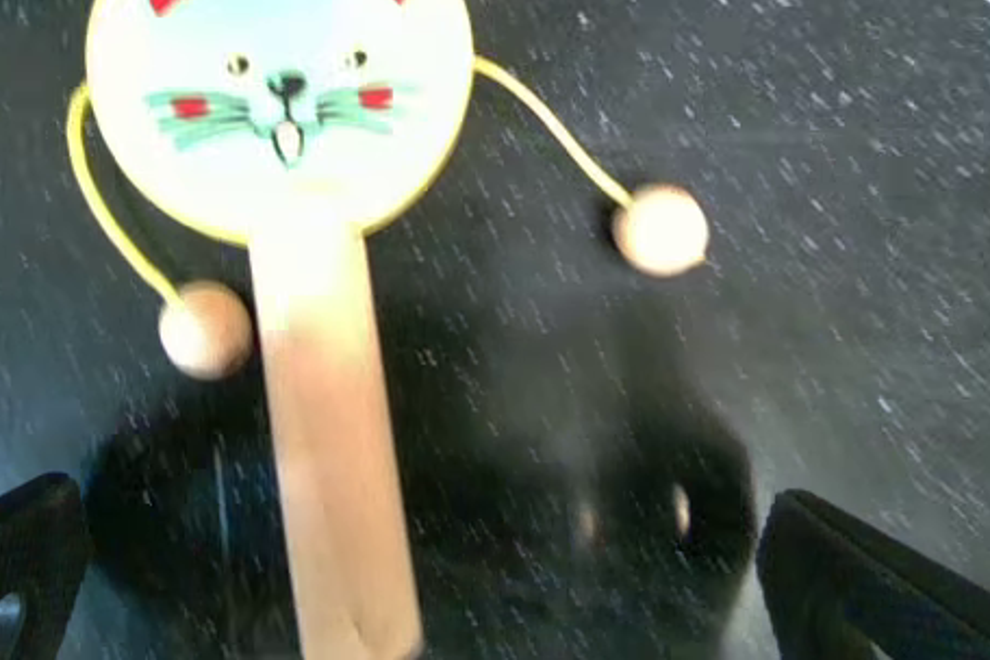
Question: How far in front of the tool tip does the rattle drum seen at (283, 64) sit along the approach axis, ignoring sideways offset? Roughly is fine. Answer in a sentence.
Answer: Depth-wise, along the approach, the rattle drum seen at (283, 64) lies in front of the fingers by 1 centimeter.

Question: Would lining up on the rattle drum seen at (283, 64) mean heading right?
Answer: nope

